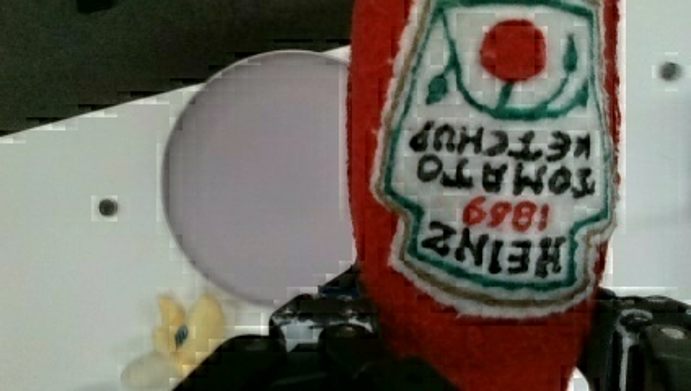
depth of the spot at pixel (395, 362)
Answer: That's 9 centimetres.
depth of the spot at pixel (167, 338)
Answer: That's 49 centimetres.
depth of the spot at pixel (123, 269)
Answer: That's 49 centimetres.
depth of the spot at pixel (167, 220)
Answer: That's 48 centimetres.
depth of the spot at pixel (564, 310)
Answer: That's 14 centimetres.
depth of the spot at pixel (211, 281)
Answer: That's 48 centimetres.
